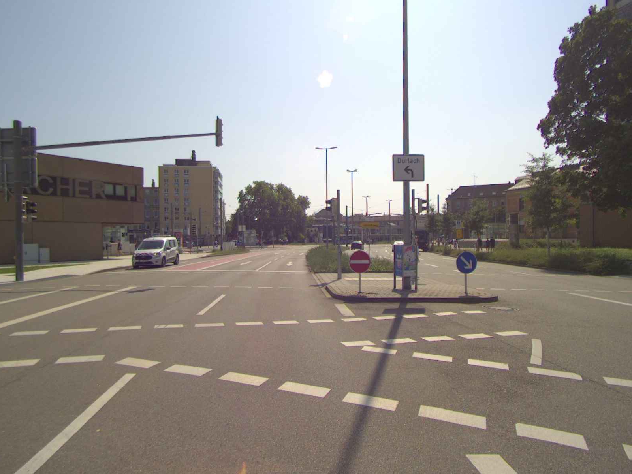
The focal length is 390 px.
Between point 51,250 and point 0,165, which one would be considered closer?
point 0,165

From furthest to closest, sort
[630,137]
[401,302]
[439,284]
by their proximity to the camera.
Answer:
1. [630,137]
2. [439,284]
3. [401,302]

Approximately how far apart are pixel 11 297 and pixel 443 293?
10.6m

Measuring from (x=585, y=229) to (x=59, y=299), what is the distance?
161 ft

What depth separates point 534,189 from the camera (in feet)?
84.3

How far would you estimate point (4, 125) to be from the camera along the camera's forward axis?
15404 millimetres

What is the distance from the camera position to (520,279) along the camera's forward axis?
15.7 m

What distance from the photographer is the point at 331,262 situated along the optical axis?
1937 centimetres

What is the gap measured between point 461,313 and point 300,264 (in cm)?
1543

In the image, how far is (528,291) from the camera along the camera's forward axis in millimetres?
11800

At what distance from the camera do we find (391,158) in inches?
455

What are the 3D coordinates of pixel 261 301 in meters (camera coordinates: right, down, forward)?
(-1.29, 1.46, 9.07)

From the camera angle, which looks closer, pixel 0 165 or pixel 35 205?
pixel 0 165

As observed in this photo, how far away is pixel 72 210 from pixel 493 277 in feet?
93.4

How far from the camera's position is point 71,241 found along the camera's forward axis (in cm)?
2824

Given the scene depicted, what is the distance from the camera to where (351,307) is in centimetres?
848

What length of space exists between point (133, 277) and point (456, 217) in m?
36.7

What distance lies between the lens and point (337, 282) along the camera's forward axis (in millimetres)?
12615

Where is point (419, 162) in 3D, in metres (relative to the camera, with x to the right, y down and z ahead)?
(3.05, -2.10, 11.67)

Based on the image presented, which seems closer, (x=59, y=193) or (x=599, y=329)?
(x=599, y=329)

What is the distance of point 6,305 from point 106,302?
1905 millimetres

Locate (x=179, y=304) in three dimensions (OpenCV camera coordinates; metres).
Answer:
(-3.00, 1.43, 8.40)

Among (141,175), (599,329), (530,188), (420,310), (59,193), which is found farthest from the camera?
(141,175)
